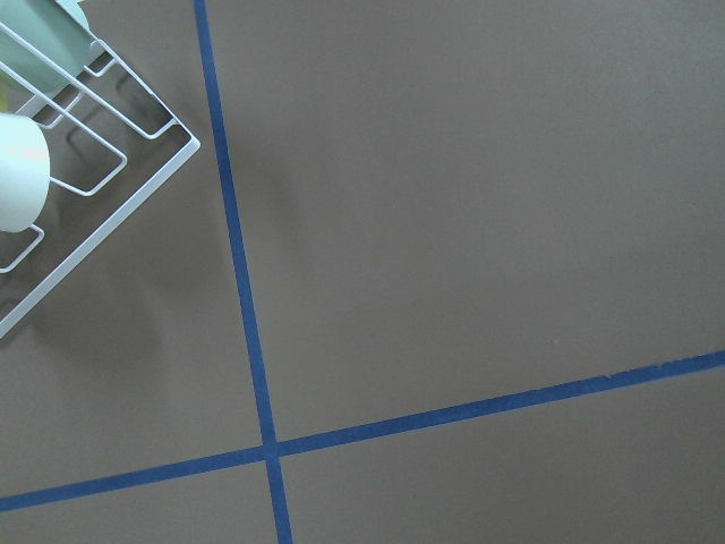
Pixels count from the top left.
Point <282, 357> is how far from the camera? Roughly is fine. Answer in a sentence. The z-distance from the camera to point <282, 357> is 38 cm.
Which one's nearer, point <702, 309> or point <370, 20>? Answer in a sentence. Of the two, point <702, 309> and point <370, 20>, the one nearest the camera is point <702, 309>.
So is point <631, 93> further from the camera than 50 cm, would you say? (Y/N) N
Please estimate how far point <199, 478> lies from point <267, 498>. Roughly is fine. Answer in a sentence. The estimated distance from point <267, 498> to point <199, 478> is 5 cm.
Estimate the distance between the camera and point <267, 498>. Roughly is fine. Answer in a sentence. Measured from the camera, point <267, 498> is 36 cm away.
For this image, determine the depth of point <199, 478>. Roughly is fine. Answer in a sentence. From the look of it, point <199, 478> is 37 cm from the camera.
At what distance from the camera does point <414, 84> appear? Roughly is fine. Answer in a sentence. The distance from the camera to point <414, 84> is 40 cm.
